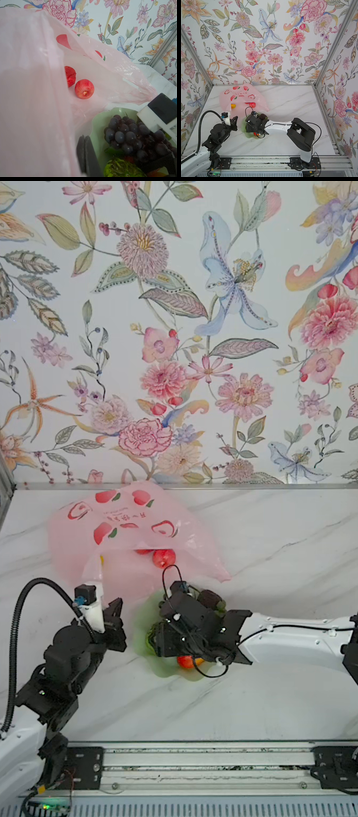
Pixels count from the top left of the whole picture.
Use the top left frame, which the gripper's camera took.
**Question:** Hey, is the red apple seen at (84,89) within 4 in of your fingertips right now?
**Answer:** no

